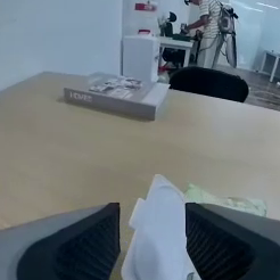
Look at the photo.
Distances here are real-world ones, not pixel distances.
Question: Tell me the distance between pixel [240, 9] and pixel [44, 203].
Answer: 5.26 metres

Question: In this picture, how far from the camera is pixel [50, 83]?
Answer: 0.58 metres

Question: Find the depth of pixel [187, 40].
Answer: 2.24 metres

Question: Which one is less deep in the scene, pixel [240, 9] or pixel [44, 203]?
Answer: pixel [44, 203]

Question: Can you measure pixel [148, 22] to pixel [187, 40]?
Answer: 1.24 metres

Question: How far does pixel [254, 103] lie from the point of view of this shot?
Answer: 2.40 metres

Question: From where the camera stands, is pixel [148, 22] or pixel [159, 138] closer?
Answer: pixel [159, 138]

